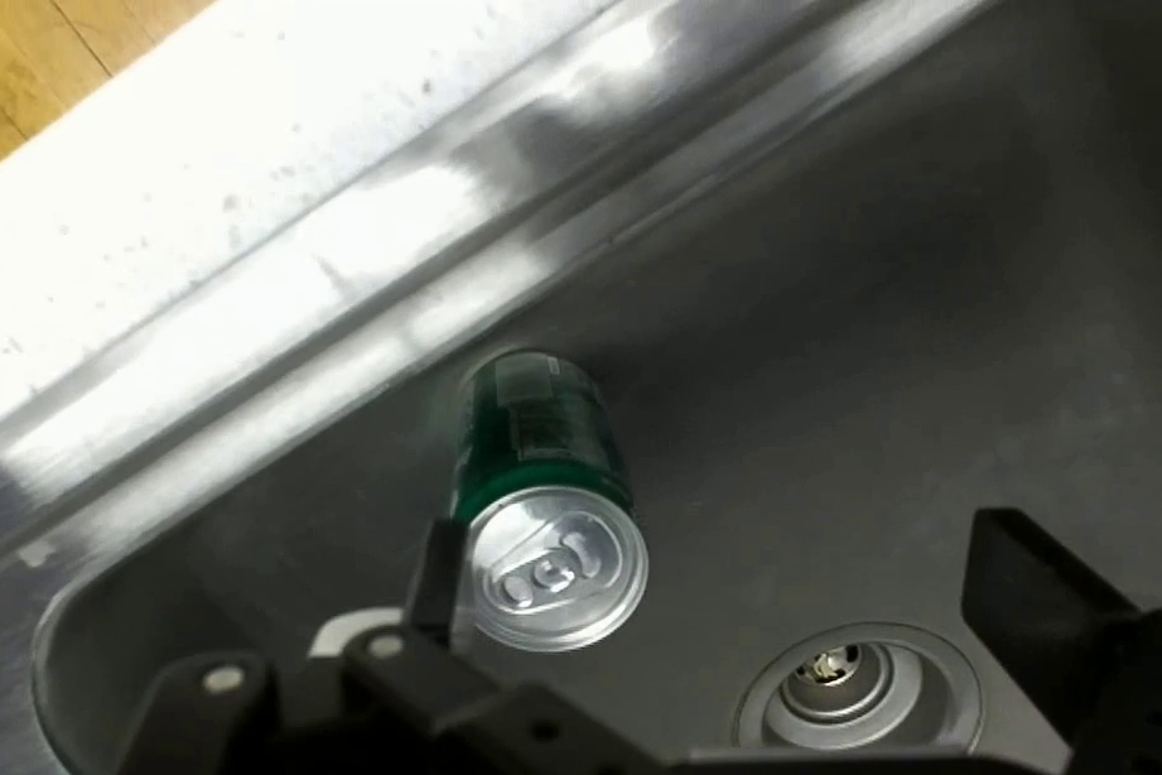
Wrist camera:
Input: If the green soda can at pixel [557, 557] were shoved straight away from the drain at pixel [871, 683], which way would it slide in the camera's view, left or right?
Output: left
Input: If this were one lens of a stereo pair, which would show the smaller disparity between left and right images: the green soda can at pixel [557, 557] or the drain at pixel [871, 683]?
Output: the drain
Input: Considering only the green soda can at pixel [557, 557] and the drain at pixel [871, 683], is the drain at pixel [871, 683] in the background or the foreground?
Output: the background
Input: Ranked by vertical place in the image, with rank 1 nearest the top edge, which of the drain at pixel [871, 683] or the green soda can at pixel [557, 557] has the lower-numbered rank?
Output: the green soda can
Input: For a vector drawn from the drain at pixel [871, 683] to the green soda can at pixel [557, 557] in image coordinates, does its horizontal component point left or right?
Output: left
